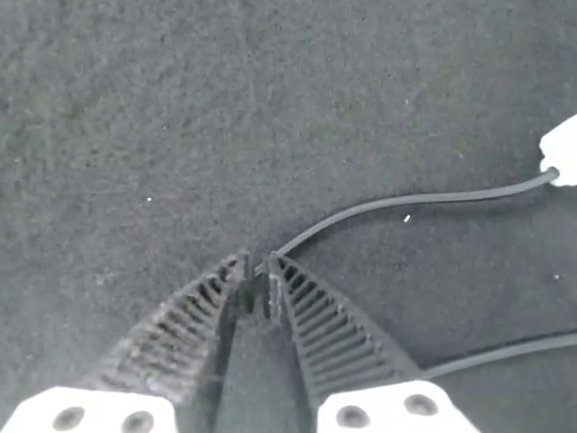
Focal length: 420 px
### What depth would a depth sensor at the camera report for the surface at [122, 89]?
(A) 0.109 m (B) 0.164 m
B

### How far from the camera would you say the surface at [490, 52] is?
(A) 0.088 m (B) 0.164 m (C) 0.303 m (D) 0.562 m
B

### I want to know how far the surface at [353, 90] is from the camera.
(A) 0.163 m (B) 0.261 m
A

### Compare the depth of the surface at [351, 256] and the surface at [317, 313]. Which is farther?
(A) the surface at [351, 256] (B) the surface at [317, 313]
A

